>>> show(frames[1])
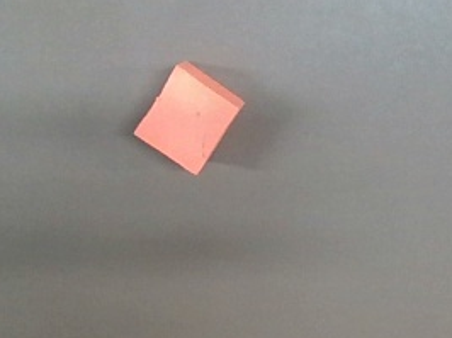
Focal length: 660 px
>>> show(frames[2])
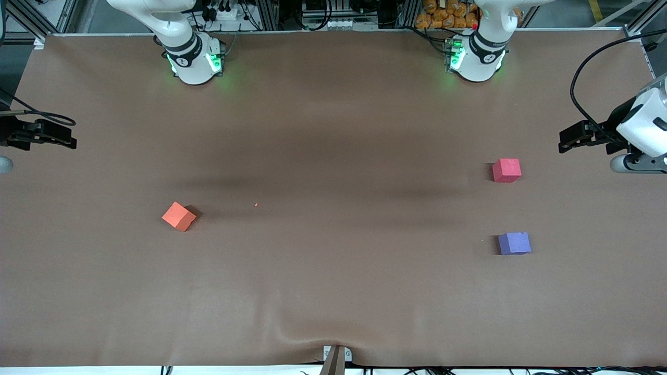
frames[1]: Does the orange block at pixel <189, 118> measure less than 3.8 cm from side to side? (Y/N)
N
